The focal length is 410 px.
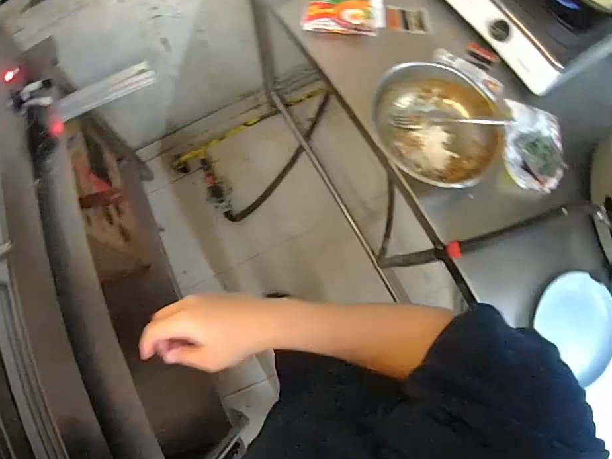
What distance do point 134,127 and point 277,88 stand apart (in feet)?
1.728

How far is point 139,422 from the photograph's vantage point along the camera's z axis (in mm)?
531

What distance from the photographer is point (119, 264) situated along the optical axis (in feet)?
3.154

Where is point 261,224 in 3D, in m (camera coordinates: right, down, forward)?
(-0.153, -0.017, 1.399)

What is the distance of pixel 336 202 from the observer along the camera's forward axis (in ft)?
4.350

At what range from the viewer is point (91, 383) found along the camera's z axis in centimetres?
54.2

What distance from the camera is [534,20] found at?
0.592m

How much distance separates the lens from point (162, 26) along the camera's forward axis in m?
0.937

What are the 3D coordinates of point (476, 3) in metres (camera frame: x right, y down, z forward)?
(0.330, -0.420, 0.636)

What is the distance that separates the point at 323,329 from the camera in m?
0.357

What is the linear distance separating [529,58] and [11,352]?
932 mm

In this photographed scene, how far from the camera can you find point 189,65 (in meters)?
1.111

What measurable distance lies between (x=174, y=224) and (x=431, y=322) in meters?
1.194

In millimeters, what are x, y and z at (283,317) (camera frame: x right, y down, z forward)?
(-20, 77, 355)

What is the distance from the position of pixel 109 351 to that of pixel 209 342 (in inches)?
12.68

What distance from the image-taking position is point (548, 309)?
556 mm
